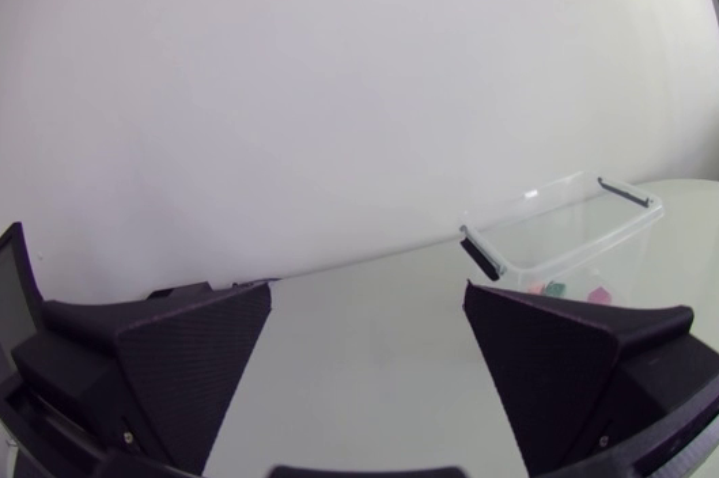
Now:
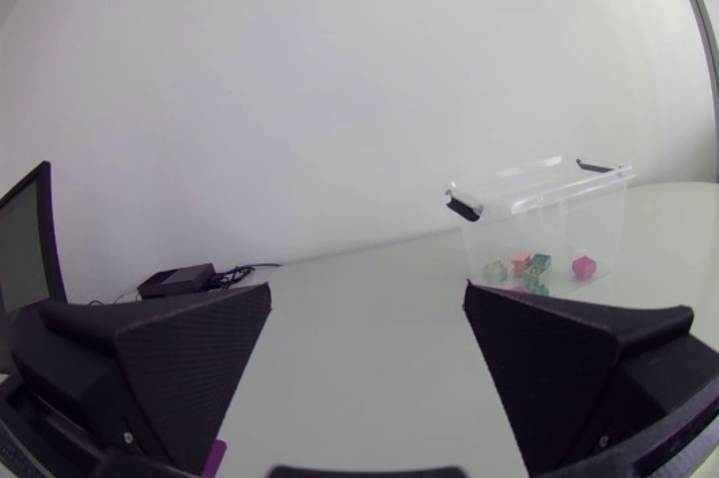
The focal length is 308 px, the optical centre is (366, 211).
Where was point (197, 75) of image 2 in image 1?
[169, 81]
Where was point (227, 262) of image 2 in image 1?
[224, 279]
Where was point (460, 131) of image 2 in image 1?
[466, 132]
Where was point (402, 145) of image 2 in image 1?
[403, 151]
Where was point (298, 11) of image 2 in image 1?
[277, 1]
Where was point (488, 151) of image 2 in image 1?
[496, 153]
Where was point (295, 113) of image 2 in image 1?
[281, 119]
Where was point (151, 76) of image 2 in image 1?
[120, 86]
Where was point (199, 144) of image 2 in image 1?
[179, 158]
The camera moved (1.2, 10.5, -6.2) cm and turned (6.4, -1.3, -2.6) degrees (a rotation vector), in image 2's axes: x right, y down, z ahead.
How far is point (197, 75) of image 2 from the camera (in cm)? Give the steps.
In image 1: (169, 81)
Lens distortion: too large to triangulate
Estimated depth ≈ 68.9 cm
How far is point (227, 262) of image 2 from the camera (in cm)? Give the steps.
In image 1: (224, 279)
Lens distortion: too large to triangulate
Estimated depth ≈ 82.4 cm
